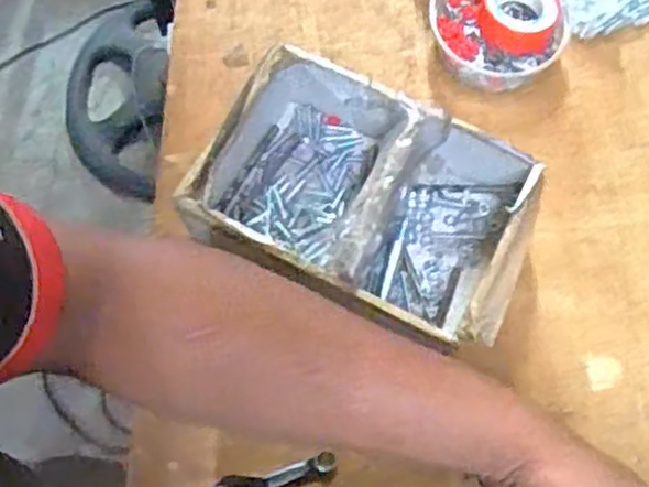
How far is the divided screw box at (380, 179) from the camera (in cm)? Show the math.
Edge pixels: (213, 135), (521, 274)
True size ≈ 24.3 cm
Size in pixels = sqrt((521 - 213)^2 + (274 - 135)^2) = 338 px
Focal length ≈ 780 px
Depth = focal length * true size / size in pixels = 780 * 24.3 / 338 = 56.1 cm
